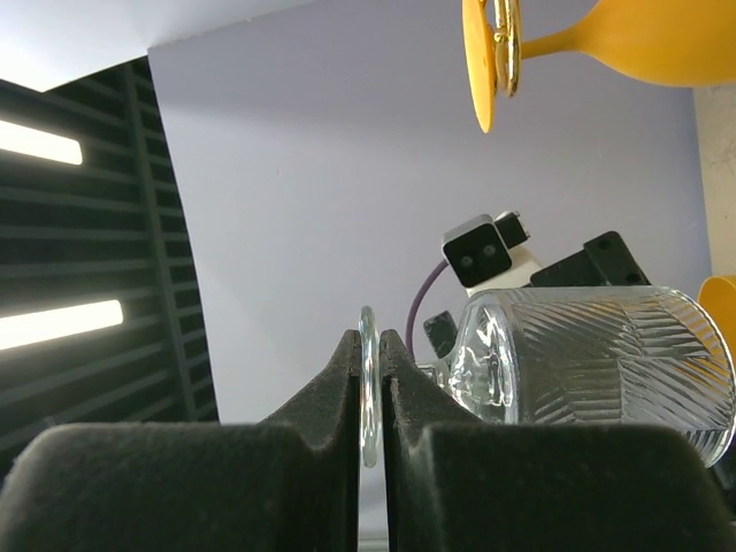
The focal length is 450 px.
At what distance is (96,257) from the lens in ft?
7.024

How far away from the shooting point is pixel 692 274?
2.443 feet

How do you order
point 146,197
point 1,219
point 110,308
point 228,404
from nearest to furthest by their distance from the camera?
point 228,404, point 1,219, point 110,308, point 146,197

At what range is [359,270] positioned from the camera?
855 mm

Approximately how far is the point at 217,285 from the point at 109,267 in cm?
162.6

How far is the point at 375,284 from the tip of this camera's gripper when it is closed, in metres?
0.702

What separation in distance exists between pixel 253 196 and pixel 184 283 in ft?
6.478

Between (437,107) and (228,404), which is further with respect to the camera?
(228,404)

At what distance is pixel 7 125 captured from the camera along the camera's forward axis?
1.784 metres

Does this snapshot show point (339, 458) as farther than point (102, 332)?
No

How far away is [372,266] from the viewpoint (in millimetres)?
850

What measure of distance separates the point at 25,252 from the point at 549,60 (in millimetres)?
2075

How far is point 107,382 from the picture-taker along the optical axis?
84.13 inches

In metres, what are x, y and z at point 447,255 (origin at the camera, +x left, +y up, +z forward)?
(-0.052, 0.019, 0.327)

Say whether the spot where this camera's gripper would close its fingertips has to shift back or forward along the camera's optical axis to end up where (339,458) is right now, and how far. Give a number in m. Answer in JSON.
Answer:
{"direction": "back", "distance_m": 0.106}

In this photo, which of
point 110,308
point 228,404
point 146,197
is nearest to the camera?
point 228,404

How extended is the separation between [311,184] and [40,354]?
66.99 inches

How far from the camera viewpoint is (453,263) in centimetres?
32.9

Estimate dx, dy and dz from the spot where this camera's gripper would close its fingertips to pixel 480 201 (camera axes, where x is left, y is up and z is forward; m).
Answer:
(-0.186, 0.158, 0.649)

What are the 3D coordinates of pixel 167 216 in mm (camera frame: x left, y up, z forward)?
(1192, 374, 2568)

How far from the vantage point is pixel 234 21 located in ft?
2.773

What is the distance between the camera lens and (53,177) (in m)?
1.992

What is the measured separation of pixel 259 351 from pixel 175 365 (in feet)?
6.123

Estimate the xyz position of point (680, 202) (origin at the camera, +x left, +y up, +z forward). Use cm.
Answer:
(-50.3, 13.1, 73.6)

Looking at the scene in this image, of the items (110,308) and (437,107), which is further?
(110,308)

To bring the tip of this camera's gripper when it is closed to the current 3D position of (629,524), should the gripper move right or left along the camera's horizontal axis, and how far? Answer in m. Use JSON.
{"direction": "right", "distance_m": 0.018}

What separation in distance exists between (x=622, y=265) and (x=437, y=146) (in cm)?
58.8
